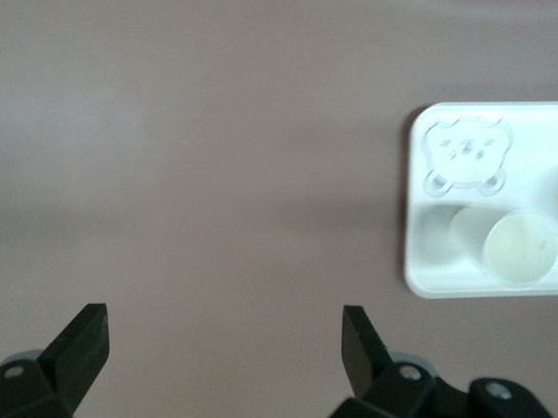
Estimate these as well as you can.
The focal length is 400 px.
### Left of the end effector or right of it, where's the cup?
right

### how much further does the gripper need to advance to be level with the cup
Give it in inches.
9.1 inches

